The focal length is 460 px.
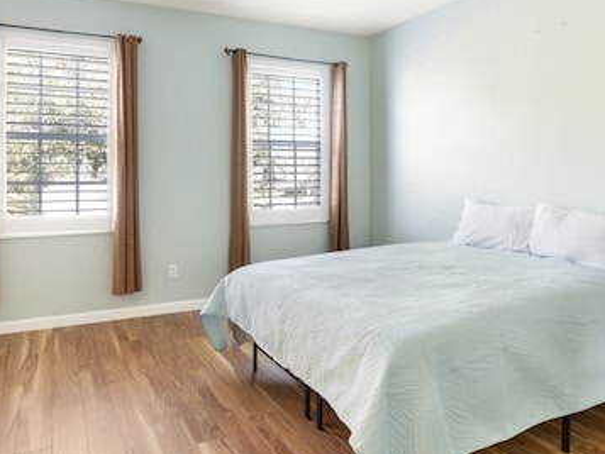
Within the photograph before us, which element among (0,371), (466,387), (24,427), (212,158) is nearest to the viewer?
(466,387)

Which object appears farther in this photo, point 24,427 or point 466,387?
point 24,427

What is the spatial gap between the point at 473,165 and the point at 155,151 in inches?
106

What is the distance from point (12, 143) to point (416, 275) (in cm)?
310

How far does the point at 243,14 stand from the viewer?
3998 millimetres

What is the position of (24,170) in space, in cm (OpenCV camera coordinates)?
(-217, -45, 344)

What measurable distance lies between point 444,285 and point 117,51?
3063 mm

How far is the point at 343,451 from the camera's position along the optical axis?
2165 millimetres

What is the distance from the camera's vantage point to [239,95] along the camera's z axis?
4.07 metres

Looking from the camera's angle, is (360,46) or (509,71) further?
(360,46)

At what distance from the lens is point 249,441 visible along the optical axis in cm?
222

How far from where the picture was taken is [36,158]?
11.4 feet

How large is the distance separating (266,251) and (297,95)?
62.8 inches

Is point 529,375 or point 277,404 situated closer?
point 529,375

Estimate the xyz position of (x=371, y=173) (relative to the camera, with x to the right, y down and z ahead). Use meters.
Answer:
(0.75, -0.61, 4.97)

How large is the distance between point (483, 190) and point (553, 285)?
156 centimetres

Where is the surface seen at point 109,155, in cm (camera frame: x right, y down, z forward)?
(-160, -61, 367)

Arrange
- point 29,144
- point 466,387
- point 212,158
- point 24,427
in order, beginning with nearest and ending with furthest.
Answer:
1. point 466,387
2. point 24,427
3. point 29,144
4. point 212,158

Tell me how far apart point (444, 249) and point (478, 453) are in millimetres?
1383

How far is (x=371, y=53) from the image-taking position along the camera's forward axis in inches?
190

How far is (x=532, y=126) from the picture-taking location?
3.31 metres

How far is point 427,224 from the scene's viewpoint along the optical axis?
4289mm

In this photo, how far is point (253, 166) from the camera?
4.37m
